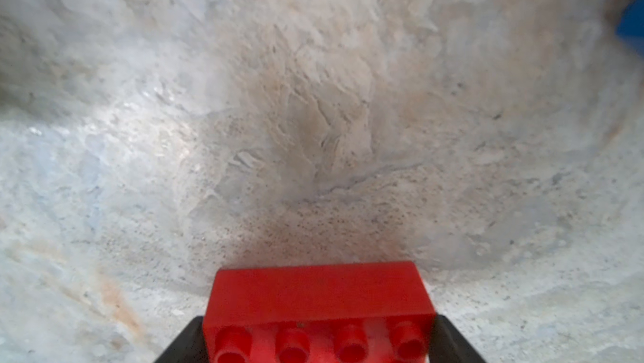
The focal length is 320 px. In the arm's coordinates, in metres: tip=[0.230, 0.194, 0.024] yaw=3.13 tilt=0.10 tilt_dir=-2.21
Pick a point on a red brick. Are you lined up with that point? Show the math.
Red brick: at (317, 318)
Going straight down, the gripper lands at: (317, 329)
Gap right in the picture: about -0.001 m
Gap up in the picture: about 0.011 m
Picture right, in the arm's axes = (cos(yaw), sin(yaw)) = (cos(3.13), sin(3.13)) = (-1.000, 0.012)
Picture up, in the arm's axes = (-sin(yaw), cos(yaw)) = (-0.012, -1.000)
Move = gap right * picture right + gap up * picture up = -0.001 * (-1.000, 0.012) + 0.011 * (-0.012, -1.000) = (0.001, -0.011) m
Target = tip + move = (0.230, 0.194) + (0.001, -0.011) = (0.231, 0.183) m
Length of the move = sqrt(0.001^2 + (-0.011)^2) = 0.011 m
Lined up (within 0.02 m)? 0.011 < 0.02, so yes
